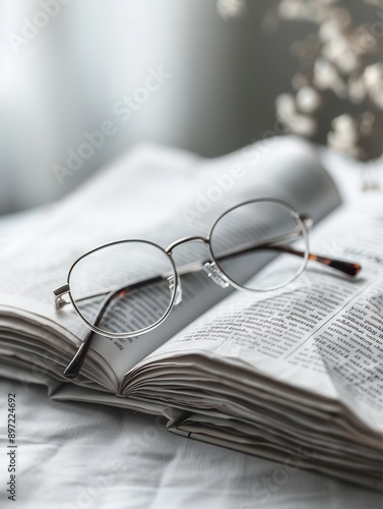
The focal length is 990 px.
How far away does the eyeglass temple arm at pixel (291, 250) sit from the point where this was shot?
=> 21.8 inches
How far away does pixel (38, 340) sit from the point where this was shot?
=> 18.9 inches
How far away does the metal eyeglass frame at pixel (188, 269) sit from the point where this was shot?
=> 21.1 inches
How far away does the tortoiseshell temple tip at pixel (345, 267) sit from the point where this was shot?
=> 20.4 inches
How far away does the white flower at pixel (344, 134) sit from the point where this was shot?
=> 29.4 inches
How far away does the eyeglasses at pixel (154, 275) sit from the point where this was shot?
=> 20.7 inches
